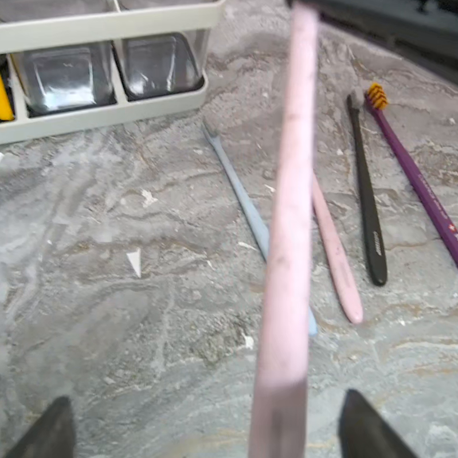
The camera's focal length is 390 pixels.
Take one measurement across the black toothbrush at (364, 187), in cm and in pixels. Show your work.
Real span ≈ 17.5 cm
Endpoints: (350, 94), (379, 285)
Span in pixels = √((379 - 350)² + (285 - 94)²) = 193 px
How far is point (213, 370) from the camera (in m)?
0.248
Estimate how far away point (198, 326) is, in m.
0.259
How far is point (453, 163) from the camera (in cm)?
36.7
